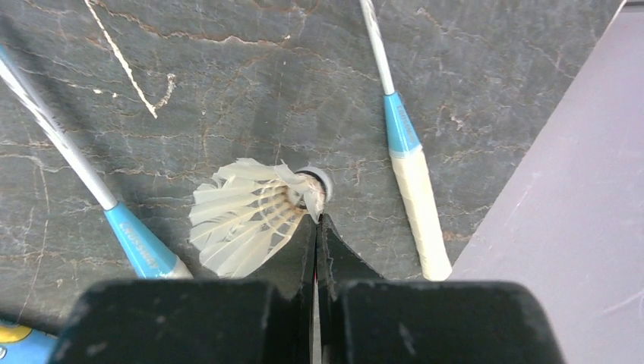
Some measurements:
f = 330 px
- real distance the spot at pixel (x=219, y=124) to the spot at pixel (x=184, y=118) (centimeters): 1.9
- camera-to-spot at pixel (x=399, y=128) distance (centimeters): 23.5
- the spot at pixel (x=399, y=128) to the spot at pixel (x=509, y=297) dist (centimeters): 21.1
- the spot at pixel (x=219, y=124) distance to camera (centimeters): 19.3
